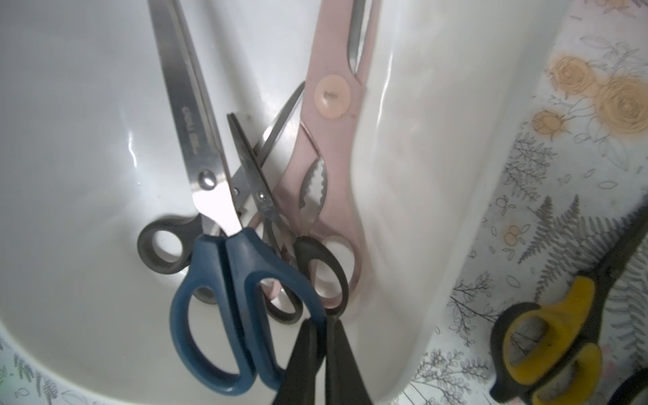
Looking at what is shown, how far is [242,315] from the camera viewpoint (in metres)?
0.086

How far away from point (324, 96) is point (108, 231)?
0.453 ft

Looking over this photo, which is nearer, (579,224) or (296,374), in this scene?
(296,374)

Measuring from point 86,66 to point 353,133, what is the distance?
5.22 inches

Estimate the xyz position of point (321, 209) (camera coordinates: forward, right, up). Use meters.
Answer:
(0.131, 0.001, -0.004)

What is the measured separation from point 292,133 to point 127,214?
106 mm

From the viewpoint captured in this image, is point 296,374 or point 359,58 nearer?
point 296,374

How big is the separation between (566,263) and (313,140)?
18.8 cm

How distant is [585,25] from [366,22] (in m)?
0.193

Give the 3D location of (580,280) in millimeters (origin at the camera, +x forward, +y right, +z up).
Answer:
(148, 170, -48)

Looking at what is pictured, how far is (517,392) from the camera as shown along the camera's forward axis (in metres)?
0.135

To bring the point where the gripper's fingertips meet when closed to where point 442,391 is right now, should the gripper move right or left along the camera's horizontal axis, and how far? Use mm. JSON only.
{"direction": "right", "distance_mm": 81}

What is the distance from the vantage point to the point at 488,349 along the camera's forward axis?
5.97 inches

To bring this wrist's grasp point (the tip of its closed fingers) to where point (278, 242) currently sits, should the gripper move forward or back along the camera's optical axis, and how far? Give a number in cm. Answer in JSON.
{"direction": "forward", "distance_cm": 2.2}

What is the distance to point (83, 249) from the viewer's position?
117 millimetres

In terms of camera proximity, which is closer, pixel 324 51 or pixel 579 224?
pixel 324 51

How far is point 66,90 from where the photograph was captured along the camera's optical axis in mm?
108

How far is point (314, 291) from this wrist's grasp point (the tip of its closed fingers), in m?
0.019

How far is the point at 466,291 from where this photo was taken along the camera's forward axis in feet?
0.512

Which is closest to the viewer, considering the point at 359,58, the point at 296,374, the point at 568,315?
the point at 296,374

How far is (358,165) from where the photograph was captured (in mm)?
136

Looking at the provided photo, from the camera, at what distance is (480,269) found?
0.515 feet

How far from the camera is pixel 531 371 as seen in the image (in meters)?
0.138

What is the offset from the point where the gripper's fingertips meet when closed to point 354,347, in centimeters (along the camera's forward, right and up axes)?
(3.9, 1.9, -2.9)

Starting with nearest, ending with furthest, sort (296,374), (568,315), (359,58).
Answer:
(296,374) < (359,58) < (568,315)

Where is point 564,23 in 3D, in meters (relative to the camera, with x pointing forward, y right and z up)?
(0.171, 0.184, 0.126)
